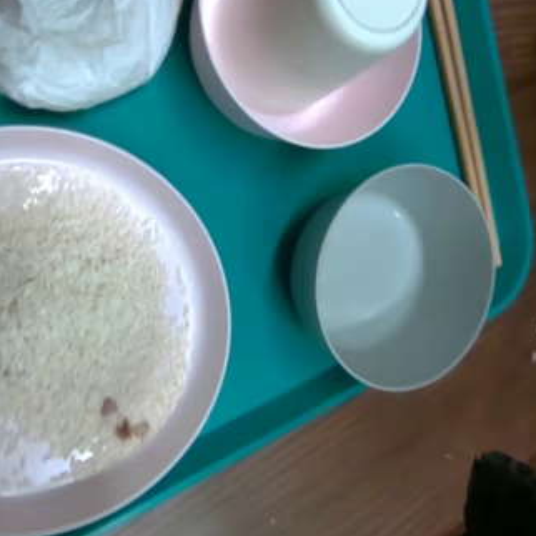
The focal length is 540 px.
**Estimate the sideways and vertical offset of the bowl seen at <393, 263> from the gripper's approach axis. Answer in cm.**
Right: 11.3 cm, then down: 6.5 cm

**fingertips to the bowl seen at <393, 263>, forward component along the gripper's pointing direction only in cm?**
23.5 cm

